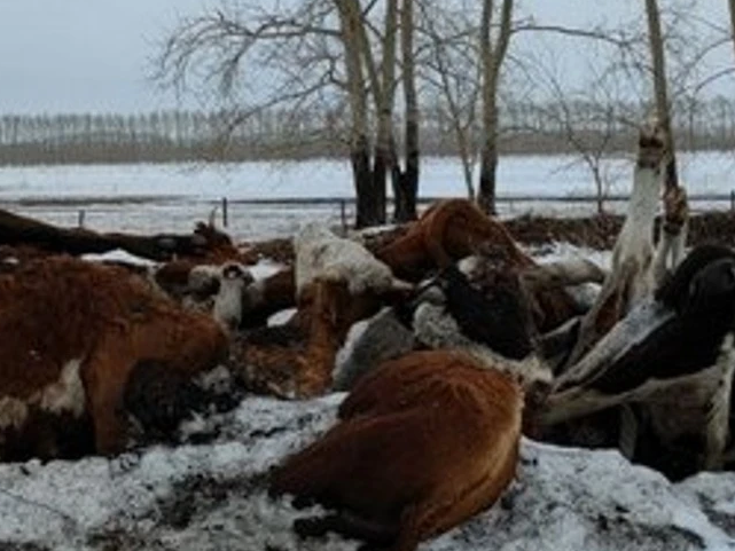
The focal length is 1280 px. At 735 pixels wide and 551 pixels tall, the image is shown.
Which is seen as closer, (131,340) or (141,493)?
(141,493)

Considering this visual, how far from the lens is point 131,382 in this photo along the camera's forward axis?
4159 millimetres

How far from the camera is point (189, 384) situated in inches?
168

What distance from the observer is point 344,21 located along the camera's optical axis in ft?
69.8

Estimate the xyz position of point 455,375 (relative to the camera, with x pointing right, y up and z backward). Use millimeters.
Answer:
(254, -288, -3666)

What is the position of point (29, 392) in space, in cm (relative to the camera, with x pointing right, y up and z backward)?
(-109, -38, -411)

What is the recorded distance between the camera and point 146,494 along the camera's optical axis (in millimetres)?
3587

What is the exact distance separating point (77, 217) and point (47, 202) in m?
7.42

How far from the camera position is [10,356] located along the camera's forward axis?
413 cm

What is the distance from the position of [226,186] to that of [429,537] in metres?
49.1

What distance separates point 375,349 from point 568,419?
0.77 metres

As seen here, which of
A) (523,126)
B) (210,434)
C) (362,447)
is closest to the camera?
(362,447)

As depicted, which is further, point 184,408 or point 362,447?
point 184,408

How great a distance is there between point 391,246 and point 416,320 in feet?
3.90

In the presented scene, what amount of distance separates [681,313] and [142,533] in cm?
211

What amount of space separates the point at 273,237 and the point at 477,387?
758 inches

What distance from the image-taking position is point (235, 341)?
16.6 ft

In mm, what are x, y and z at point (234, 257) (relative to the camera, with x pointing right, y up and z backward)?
(-693, 93, -6668)

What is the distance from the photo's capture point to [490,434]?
3.41m

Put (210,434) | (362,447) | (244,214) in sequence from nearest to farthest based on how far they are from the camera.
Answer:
(362,447) < (210,434) < (244,214)

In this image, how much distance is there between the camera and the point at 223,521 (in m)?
3.43

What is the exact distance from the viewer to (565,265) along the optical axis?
636 centimetres
